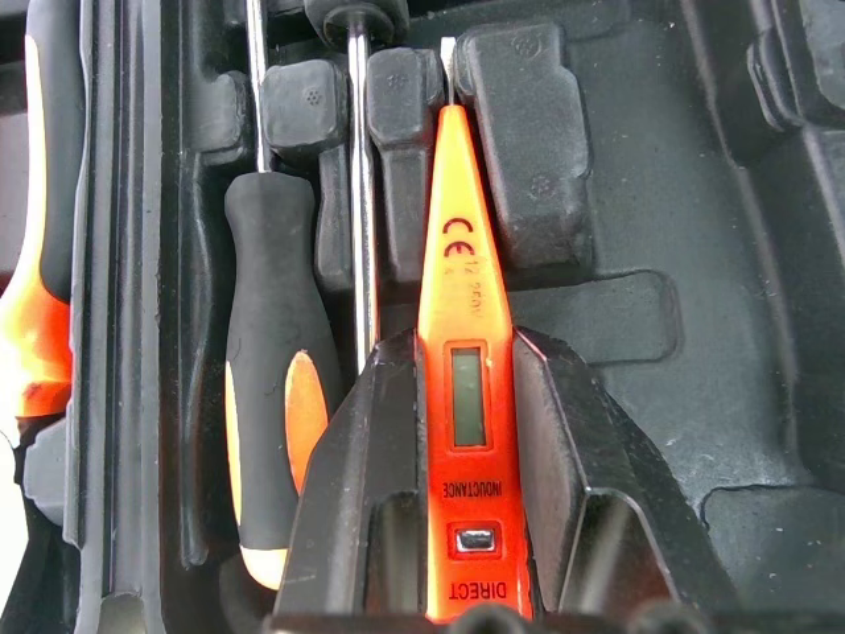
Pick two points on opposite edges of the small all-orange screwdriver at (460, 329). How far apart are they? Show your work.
True span ≈ 1.6 cm
Edge pixels: (417, 331), (510, 327)
Span in the image = √((510 − 417)² + (331 − 327)²) = 93 px
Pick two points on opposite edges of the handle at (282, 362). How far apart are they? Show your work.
True span ≈ 7.2 cm
Edge pixels: (281, 174), (284, 547)
Span in the image = √((284 − 281)² + (547 − 174)²) = 373 px
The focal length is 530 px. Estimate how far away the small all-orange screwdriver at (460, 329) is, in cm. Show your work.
Depth = focal length × true span / span in the image = 530 × 1.6 / 93 = 9.1 cm
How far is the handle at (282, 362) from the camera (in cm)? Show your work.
Depth = focal length × true span / span in the image = 530 × 7.2 / 373 = 10.2 cm
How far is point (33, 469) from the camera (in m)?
0.11
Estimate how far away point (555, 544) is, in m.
0.07
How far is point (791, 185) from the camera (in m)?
0.10
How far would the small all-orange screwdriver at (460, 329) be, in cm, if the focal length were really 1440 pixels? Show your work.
Depth = focal length × true span / span in the image = 1440 × 1.6 / 93 = 24.8 cm
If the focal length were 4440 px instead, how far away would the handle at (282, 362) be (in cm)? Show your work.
Depth = focal length × true span / span in the image = 4440 × 7.2 / 373 = 85.7 cm
